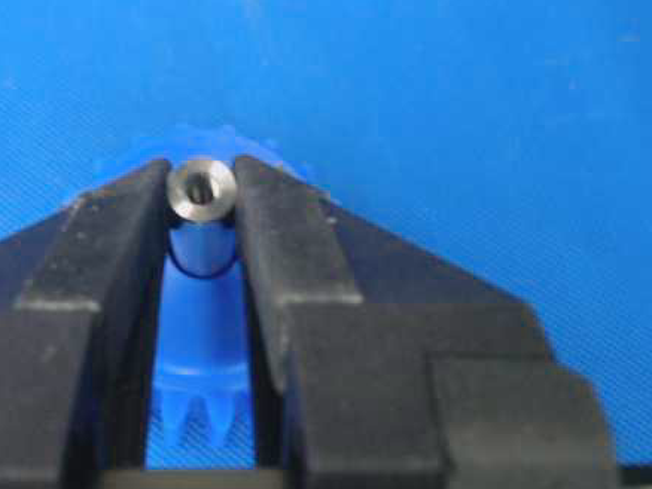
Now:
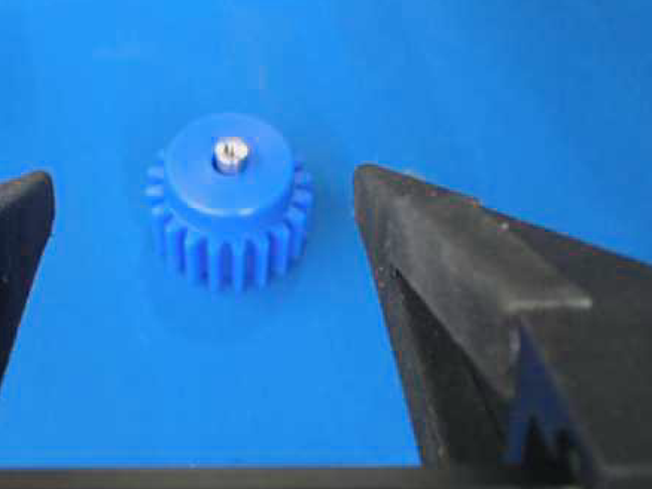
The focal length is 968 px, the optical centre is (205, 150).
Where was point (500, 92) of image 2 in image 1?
out of view
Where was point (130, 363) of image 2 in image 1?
out of view
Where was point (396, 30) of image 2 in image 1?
out of view
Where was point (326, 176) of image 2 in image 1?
[362, 199]
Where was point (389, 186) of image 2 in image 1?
on the gripper
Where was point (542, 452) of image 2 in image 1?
on the gripper
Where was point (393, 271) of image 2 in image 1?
on the gripper
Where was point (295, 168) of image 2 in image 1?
hidden
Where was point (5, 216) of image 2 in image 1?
on the gripper
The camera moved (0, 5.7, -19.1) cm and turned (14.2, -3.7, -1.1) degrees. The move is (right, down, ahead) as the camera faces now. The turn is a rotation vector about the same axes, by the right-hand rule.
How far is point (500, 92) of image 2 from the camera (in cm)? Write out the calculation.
Same point in image 1: out of view, so can't triangulate
Estimated depth: about 43.4 cm
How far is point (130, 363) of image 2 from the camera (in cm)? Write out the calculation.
Same point in image 1: out of view, so can't triangulate
Estimated depth: about 35.6 cm
